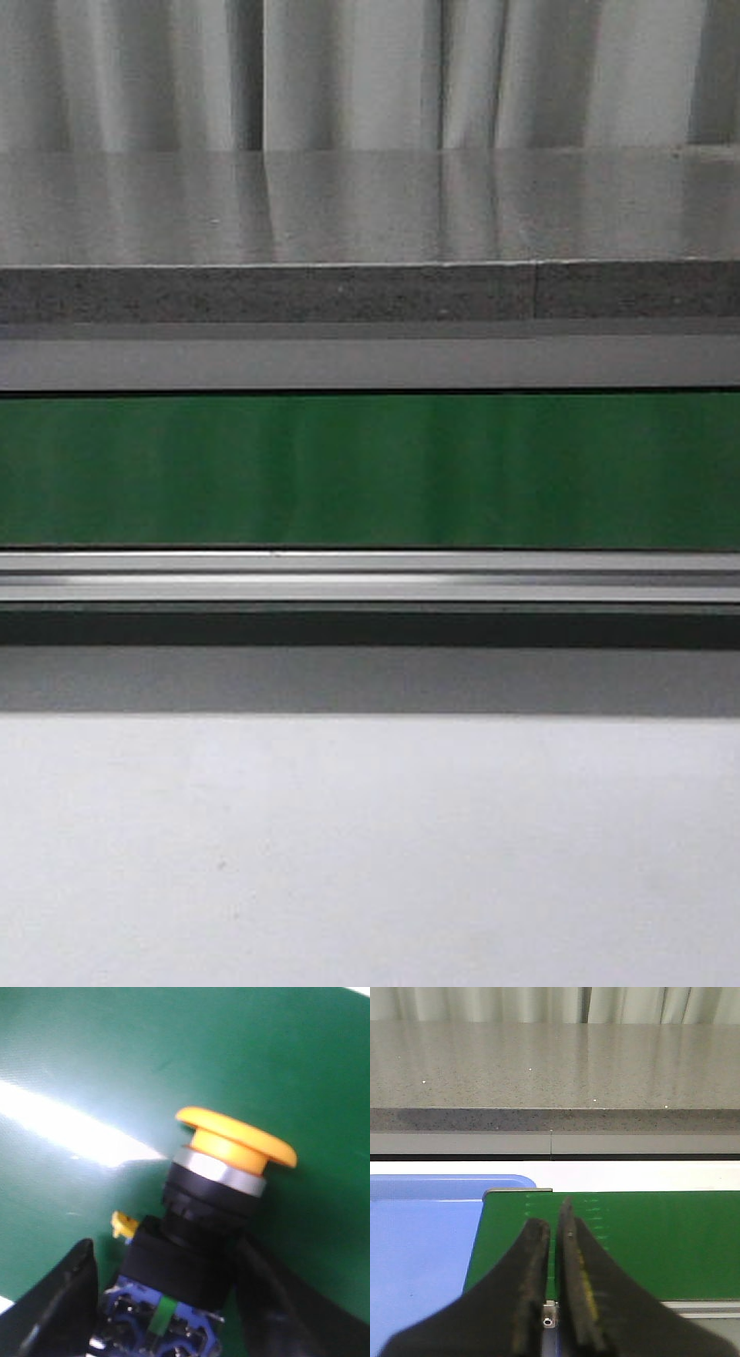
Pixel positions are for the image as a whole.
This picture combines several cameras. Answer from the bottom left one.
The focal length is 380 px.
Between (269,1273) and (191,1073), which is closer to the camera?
(269,1273)

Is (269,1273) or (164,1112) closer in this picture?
(269,1273)

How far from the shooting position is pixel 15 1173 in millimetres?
137

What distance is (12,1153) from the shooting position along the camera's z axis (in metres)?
0.137

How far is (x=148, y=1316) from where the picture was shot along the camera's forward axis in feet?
0.339

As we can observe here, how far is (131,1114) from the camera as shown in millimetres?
139

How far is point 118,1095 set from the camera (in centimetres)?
13.8

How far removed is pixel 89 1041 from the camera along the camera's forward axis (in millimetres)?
138

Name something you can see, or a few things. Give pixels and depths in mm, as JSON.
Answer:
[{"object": "button", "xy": [207, 1219], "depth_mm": 106}]

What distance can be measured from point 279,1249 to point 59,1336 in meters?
0.093

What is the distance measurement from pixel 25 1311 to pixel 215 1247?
5.3cm

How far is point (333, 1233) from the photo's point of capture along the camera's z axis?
0.141 m

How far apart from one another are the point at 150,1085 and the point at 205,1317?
81mm

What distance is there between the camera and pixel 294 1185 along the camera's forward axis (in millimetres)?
141

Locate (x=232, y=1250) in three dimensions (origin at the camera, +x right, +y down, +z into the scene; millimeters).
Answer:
(15, 25, 123)

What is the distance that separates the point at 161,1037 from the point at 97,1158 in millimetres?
50

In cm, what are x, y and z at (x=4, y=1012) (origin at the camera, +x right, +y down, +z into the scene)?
(-6.7, -5.9, 13.7)

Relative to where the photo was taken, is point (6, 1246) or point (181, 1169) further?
point (6, 1246)
